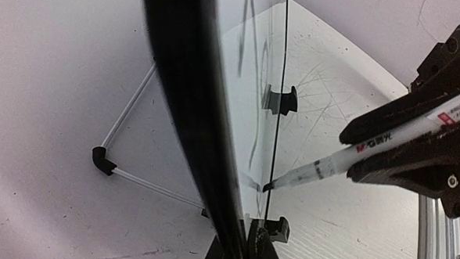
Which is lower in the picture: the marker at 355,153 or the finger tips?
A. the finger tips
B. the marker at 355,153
A
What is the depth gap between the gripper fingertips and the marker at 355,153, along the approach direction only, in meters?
0.016 m
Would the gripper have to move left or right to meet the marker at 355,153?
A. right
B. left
A
